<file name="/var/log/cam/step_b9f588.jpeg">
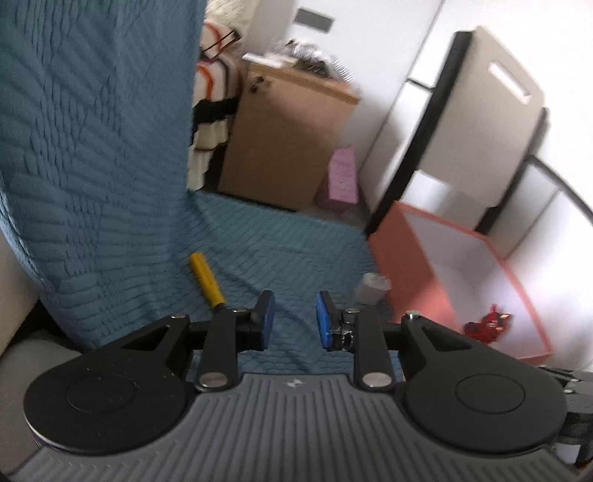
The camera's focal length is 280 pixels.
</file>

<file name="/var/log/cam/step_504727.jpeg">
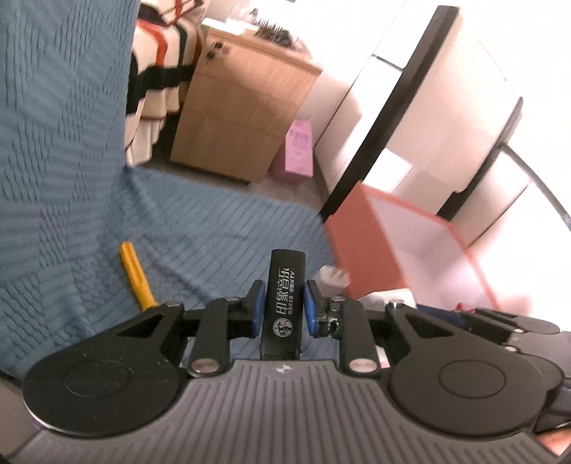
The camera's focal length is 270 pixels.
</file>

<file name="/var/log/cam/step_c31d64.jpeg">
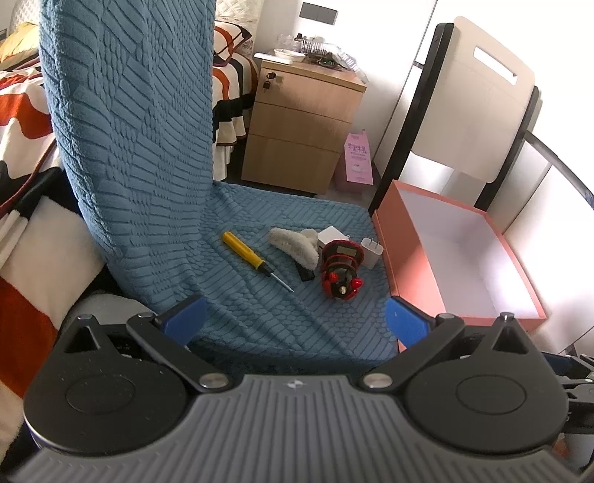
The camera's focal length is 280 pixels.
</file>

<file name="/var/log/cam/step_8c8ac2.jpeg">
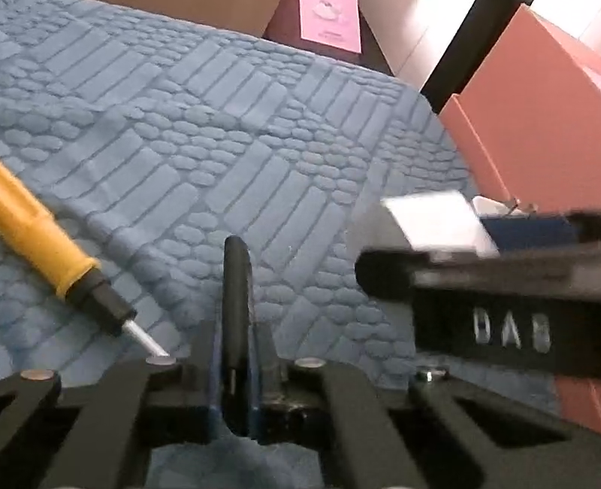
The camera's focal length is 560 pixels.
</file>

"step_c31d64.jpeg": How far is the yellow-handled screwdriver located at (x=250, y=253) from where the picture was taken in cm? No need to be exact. 51 cm
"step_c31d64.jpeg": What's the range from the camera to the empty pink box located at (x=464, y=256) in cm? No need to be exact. 68 cm
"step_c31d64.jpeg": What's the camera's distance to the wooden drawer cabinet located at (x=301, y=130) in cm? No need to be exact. 120 cm
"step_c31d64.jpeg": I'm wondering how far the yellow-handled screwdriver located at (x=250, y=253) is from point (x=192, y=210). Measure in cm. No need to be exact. 14 cm
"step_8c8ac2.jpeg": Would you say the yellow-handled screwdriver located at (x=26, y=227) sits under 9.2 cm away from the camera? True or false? false
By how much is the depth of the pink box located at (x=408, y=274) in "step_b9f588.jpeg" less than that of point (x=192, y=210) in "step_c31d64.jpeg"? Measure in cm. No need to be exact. 7 cm
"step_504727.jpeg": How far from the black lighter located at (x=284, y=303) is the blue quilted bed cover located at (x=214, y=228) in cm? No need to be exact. 31 cm
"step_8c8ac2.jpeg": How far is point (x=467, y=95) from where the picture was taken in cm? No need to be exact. 42 cm
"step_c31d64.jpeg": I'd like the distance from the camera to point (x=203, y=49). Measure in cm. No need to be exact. 39 cm
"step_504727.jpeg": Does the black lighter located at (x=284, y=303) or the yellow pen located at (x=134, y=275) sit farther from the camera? the yellow pen
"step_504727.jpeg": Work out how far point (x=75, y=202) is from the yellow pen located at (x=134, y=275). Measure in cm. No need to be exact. 12 cm
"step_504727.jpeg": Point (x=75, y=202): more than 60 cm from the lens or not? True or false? false
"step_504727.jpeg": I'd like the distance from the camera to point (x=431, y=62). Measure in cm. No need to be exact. 37 cm
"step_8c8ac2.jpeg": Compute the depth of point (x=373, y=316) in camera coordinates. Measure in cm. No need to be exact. 28 cm
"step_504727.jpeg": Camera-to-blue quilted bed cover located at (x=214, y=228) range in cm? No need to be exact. 42 cm
